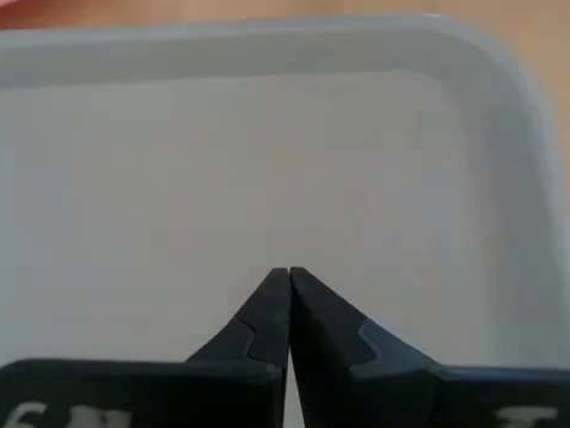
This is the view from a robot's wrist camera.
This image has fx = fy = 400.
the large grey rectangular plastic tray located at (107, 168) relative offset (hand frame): left 86 millimetres, up 8 millimetres and forward 109 millimetres
